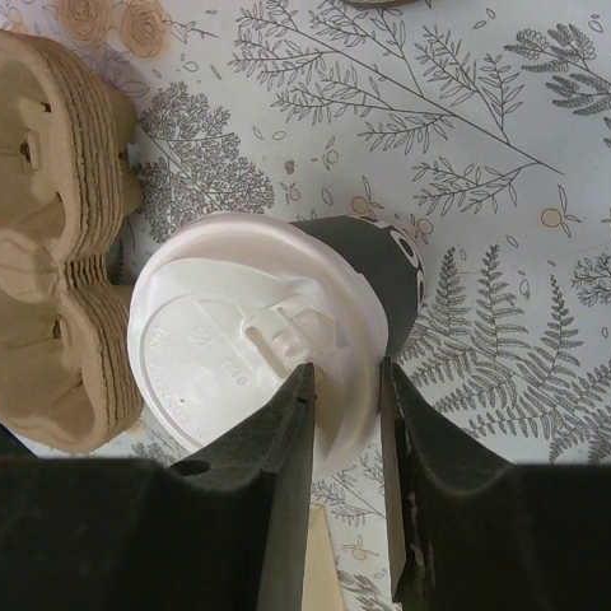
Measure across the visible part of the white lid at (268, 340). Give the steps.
True size ≈ 8.1 cm
Opposite edges: (130, 317), (380, 360)
Size in pixels = √((380 - 130)² + (360 - 317)²) = 254 px
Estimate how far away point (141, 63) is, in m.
0.263
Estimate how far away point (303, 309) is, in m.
0.137
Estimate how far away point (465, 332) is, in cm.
24.6
